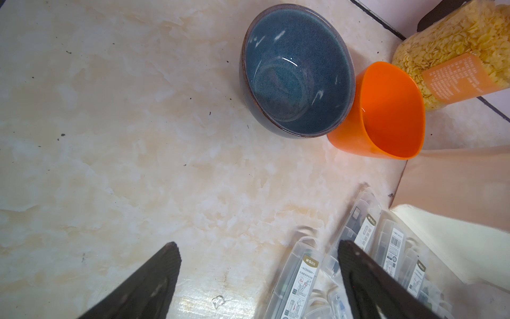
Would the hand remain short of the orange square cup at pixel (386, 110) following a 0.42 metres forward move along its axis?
no
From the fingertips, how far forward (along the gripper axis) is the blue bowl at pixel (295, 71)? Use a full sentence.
Depth-wise, along the approach, the blue bowl at pixel (295, 71) lies in front of the fingers by 0.210 metres.
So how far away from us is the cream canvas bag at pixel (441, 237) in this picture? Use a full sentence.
In camera coordinates, the cream canvas bag at pixel (441, 237) has a depth of 0.294 metres.
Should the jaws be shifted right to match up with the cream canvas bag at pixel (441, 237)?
yes
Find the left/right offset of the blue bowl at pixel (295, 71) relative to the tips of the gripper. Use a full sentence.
The lateral offset of the blue bowl at pixel (295, 71) from the gripper fingertips is 0.054 metres to the right.
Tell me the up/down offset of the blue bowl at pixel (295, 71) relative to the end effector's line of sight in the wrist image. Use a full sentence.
The up/down move of the end effector in its own frame that lines it up with the blue bowl at pixel (295, 71) is 0.071 metres up.
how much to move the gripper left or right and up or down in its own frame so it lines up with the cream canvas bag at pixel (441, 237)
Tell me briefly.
Shift 0.305 metres to the right and 0.161 metres down.
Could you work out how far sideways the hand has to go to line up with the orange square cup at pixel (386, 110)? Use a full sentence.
The sideways correction needed to align the end effector with the orange square cup at pixel (386, 110) is 0.198 metres to the right.
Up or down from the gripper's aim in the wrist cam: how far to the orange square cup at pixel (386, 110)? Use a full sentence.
Measured in the wrist cam image, the orange square cup at pixel (386, 110)'s vertical distance from the end effector's aim line is 0.020 metres up.
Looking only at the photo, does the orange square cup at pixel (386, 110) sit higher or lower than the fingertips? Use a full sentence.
The orange square cup at pixel (386, 110) is higher in the photo.
